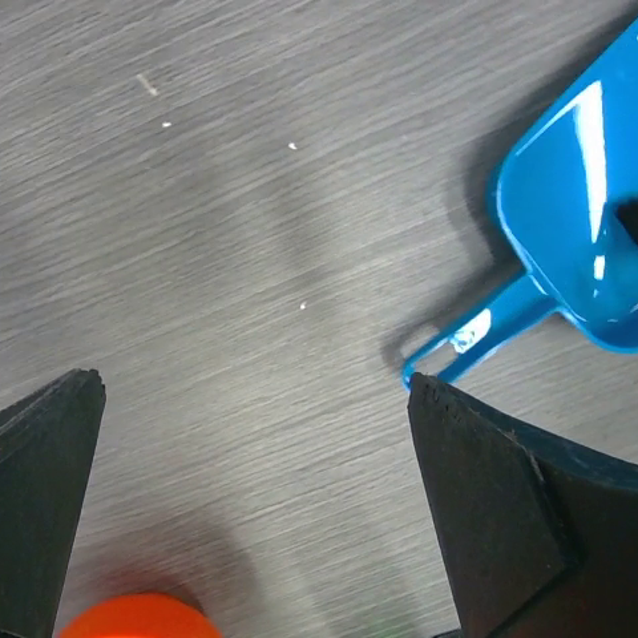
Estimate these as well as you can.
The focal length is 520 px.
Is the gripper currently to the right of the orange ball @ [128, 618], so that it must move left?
yes
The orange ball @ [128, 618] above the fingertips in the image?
no
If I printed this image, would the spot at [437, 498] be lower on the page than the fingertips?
yes
